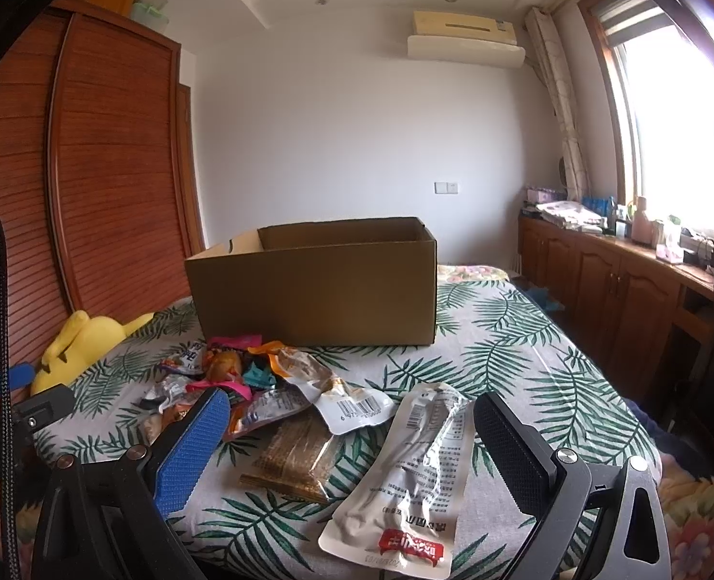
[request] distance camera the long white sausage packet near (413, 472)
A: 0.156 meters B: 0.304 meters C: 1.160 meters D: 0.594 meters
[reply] A
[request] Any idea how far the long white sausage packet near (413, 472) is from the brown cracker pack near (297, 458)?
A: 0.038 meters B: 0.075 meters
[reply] B
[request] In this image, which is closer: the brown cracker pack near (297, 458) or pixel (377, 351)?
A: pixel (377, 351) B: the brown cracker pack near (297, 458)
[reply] B
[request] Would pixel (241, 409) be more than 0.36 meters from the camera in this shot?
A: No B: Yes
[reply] A
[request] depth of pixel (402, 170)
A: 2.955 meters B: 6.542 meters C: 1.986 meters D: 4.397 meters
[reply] C
